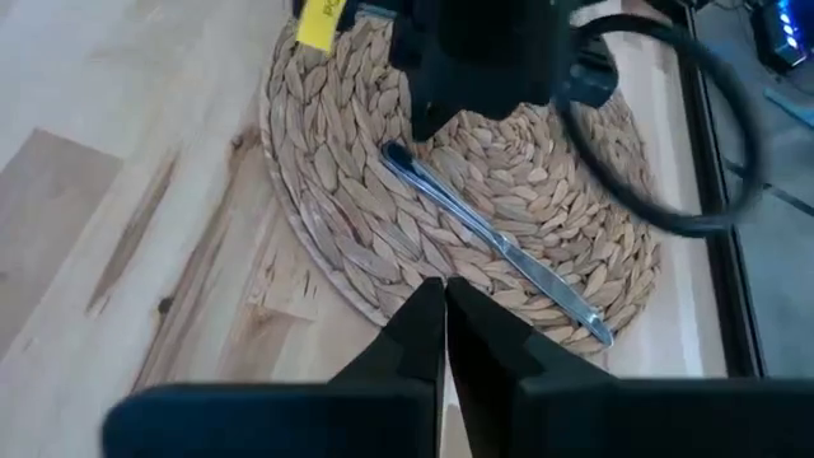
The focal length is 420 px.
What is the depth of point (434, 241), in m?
0.275
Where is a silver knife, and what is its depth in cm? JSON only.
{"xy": [490, 242], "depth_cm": 29.2}
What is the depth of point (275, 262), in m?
0.230
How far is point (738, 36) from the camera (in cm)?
216.5
